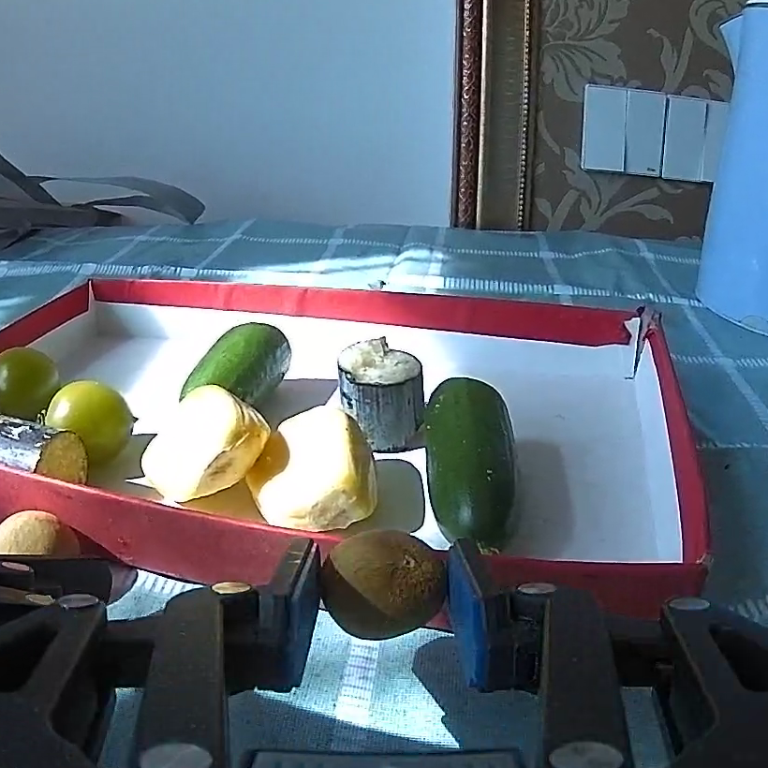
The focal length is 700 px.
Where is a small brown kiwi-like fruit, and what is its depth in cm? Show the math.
Location: (385, 582)
Edge pixels: (383, 530), (383, 639)
Size in the image = 639 - 530 = 109 px
True size: about 2.3 cm
Depth = focal length * true size / size in the image = 700 * 2.3 / 109 = 14.8 cm
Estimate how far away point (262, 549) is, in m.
0.190
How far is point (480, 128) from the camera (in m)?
0.659
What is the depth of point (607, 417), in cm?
30.2
